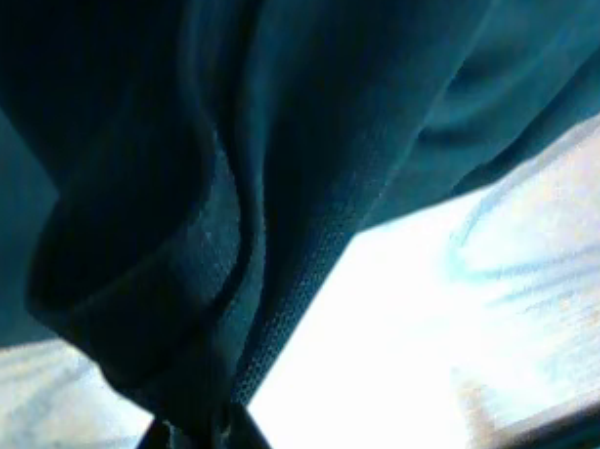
**In this picture, how far from the camera is the point at (257,2)? Measure in metres. Round it.**
0.17

**distance camera the point at (589,14)
Measure in metres. Round it.**
0.21

**Is the point at (311,367) nearer to the camera than the point at (546,360), or the other way round?**
point at (311,367)

**The point at (257,2) and the point at (442,67): distance? Measure in metres. Round it.**
0.06

**Please compute the straight-line distance between the point at (546,360) and the point at (286,28). Measure in metres. Round it.**
0.26

